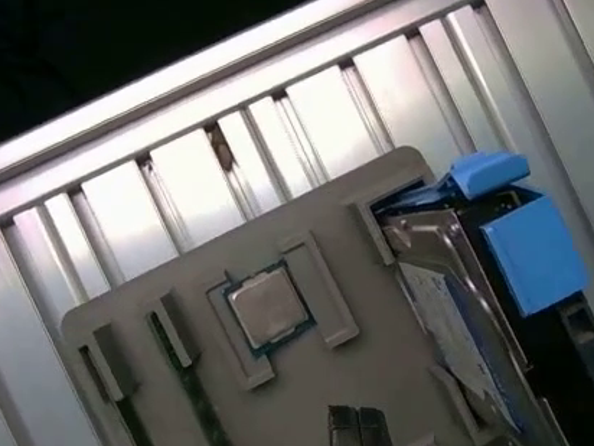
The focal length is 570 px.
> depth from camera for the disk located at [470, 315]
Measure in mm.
177
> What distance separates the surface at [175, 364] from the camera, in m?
0.27
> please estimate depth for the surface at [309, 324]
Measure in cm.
29
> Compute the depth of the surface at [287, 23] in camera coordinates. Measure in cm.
30
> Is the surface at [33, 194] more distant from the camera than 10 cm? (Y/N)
Y
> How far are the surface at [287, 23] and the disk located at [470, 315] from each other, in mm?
193
